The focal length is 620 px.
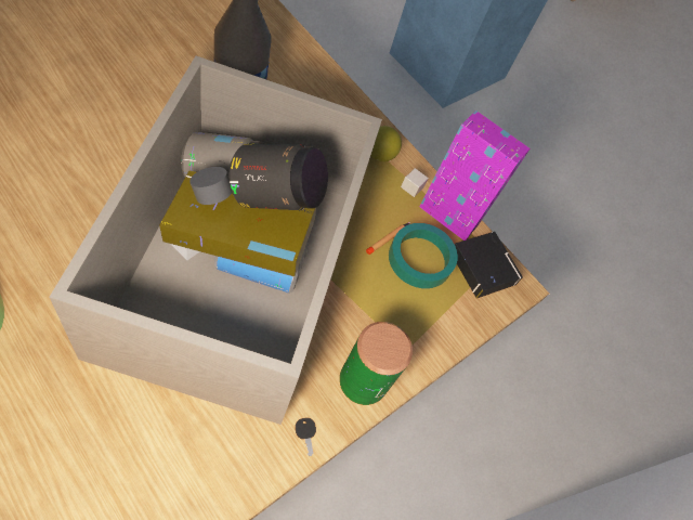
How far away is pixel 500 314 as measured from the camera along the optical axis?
0.913 meters

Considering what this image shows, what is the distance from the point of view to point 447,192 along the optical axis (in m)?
0.921

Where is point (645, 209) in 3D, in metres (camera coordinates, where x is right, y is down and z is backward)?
(1.011, -0.170, -2.092)

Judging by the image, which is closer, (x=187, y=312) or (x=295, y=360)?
(x=295, y=360)

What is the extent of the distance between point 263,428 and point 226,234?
24.2 cm

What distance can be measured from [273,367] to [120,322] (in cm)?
16.0

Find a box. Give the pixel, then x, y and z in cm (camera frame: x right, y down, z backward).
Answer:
(486, 264), at (20.8, 0.7, -91.9)

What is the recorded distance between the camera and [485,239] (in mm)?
942

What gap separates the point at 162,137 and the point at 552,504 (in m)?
1.008

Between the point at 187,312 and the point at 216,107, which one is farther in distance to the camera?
the point at 216,107

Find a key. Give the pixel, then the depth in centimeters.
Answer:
[305,432], 76.6 centimeters

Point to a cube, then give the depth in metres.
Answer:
(414, 182), 0.971 metres

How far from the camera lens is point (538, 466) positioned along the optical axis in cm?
156.3

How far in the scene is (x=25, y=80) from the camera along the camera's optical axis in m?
0.959

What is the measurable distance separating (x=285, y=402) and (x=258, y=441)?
0.303ft

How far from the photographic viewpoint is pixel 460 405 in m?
1.604

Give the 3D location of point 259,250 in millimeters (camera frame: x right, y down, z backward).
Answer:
(-105, -11, -750)

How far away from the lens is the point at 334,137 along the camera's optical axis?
862 millimetres

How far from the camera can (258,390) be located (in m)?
0.686

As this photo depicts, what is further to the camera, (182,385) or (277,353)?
(277,353)
